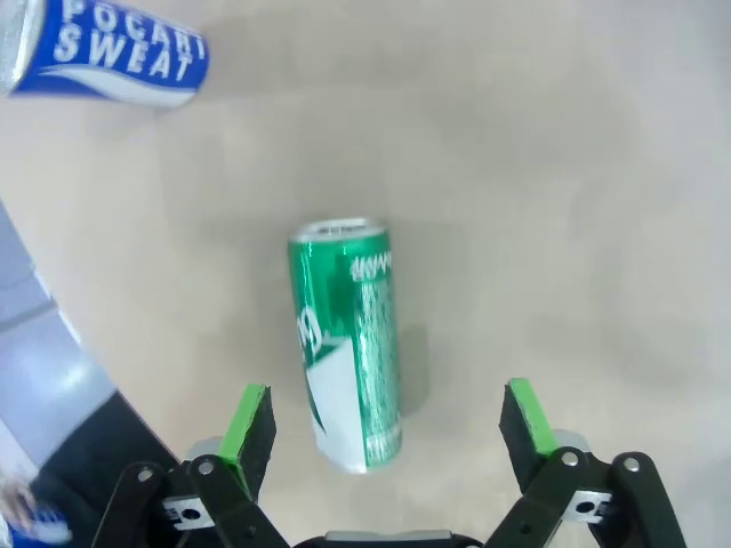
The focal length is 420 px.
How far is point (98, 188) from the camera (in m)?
0.26
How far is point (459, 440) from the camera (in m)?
0.25
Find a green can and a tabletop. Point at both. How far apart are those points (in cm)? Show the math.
Green can: pixel (344, 331), depth ≈ 19.4 cm
Tabletop: pixel (571, 171), depth ≈ 19.2 cm
Offset in the image plane ≈ 14.2 cm
Depth offset = 19.4 − 19.2 = 0.2 cm
Distance = √(offset in the image plane² + depth offset²) = √(14.2² + 0.2²) = 14.2 cm
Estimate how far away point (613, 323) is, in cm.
20.7
